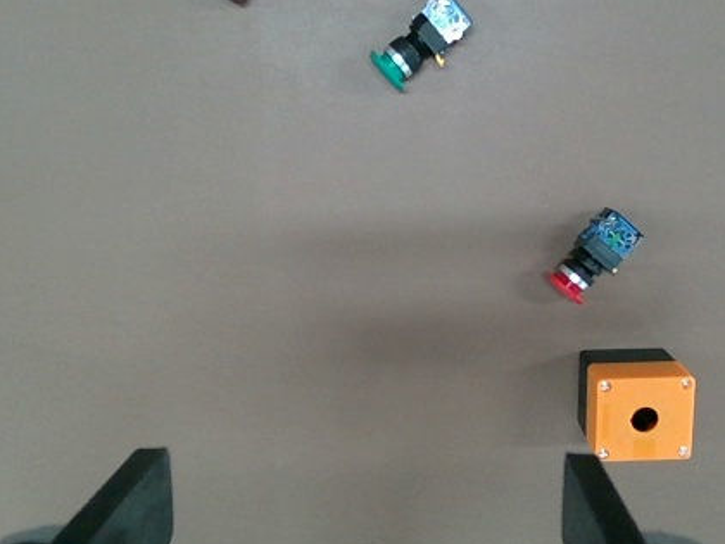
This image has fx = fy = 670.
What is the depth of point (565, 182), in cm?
55.4
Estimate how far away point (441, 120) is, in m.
0.55
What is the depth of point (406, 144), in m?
0.55
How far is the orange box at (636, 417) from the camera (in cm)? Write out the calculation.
Physical size ≈ 8.9 cm
Opposite edges: (636, 349), (636, 460)
Size in the image = 460 - 349 = 111 px
Depth = focal length * physical size / size in the image = 670 * 8.9 / 111 = 53.7 cm
